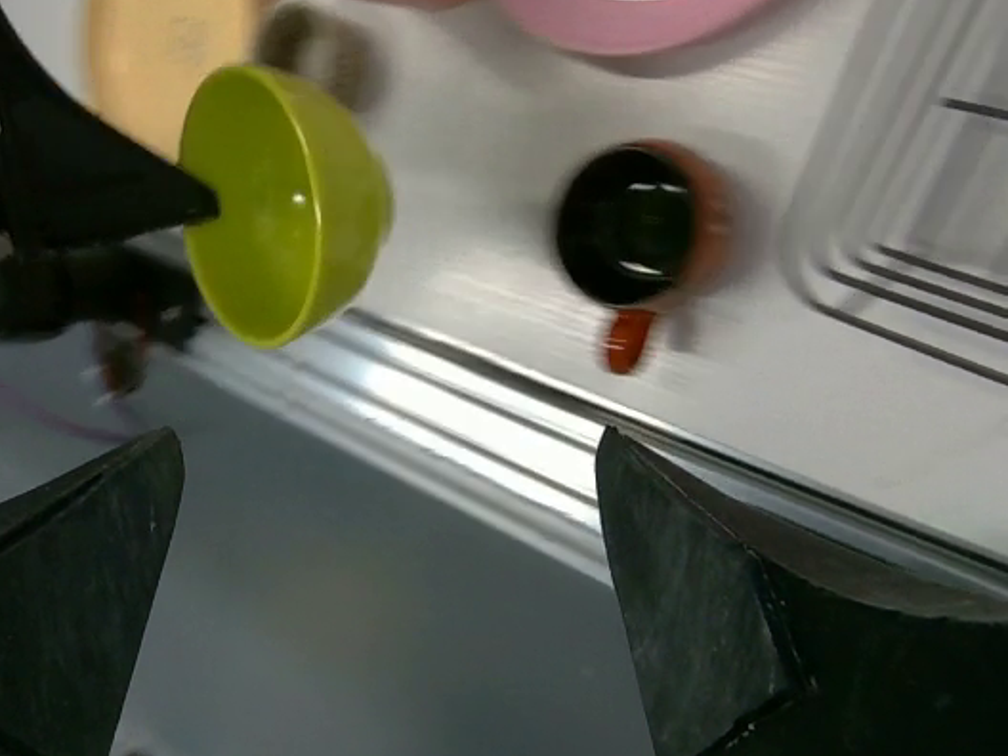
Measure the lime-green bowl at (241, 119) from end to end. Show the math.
True span ≈ 9.8 cm
Edge pixels: (278, 72), (296, 337)
Apparent span = √((296 − 278)² + (337 − 72)²) = 266 px
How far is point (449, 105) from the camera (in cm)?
44.5
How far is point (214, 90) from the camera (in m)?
0.303
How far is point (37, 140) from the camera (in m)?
0.287
